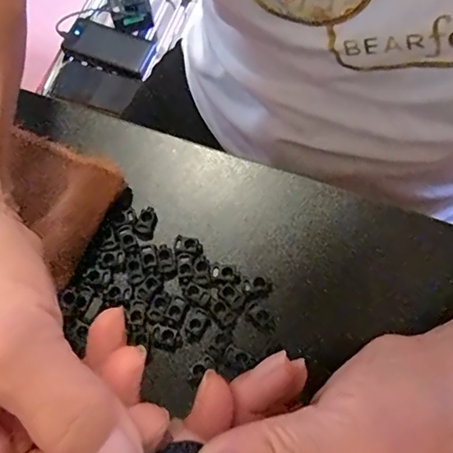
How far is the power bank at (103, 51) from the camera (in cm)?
83.7
